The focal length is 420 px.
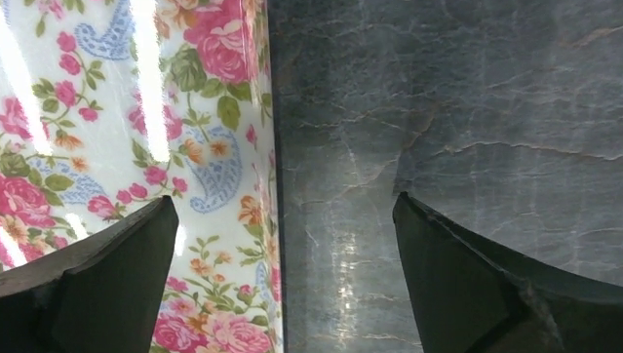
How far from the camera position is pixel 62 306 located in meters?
0.07

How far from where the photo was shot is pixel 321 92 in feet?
0.46

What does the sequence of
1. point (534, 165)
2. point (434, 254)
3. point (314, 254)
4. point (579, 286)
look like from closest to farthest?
1. point (579, 286)
2. point (434, 254)
3. point (534, 165)
4. point (314, 254)

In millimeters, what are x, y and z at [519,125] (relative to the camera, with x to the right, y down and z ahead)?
(68, -17, 140)

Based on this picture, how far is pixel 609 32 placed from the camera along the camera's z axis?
0.12 metres

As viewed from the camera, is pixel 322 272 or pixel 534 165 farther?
pixel 322 272

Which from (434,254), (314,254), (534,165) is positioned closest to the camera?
(434,254)

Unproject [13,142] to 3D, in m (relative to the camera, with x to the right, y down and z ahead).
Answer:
(-0.118, -0.013, 0.160)

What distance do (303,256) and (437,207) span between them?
5.9 centimetres

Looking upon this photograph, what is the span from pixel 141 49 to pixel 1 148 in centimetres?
8.0

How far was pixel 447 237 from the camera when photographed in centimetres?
10.5

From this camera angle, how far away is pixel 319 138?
0.493ft

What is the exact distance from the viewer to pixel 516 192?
15.4cm

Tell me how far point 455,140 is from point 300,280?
91mm

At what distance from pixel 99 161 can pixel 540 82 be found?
0.518ft

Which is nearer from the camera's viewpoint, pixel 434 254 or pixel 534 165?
pixel 434 254

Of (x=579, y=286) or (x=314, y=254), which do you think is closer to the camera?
(x=579, y=286)

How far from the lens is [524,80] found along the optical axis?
0.434ft

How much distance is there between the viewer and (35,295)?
0.07 meters

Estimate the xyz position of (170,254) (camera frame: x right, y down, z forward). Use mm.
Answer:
(-47, 26, 139)

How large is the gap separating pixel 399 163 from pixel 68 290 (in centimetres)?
11.1

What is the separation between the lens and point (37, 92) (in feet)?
0.48

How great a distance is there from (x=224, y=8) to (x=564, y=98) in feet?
0.36
